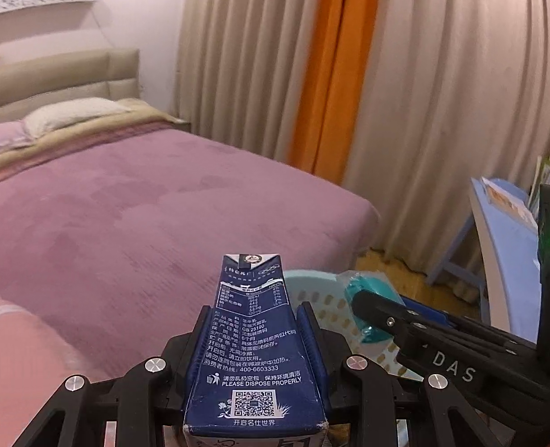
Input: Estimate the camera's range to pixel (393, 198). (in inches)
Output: Pixel (393, 198) sits about 59.4 inches away.
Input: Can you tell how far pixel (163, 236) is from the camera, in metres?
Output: The depth is 0.658 metres.
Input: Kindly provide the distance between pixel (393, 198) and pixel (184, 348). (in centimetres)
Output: The distance is about 161.4 centimetres.
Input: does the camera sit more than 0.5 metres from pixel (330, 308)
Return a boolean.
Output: False
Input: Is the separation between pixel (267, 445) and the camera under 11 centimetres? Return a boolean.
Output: True
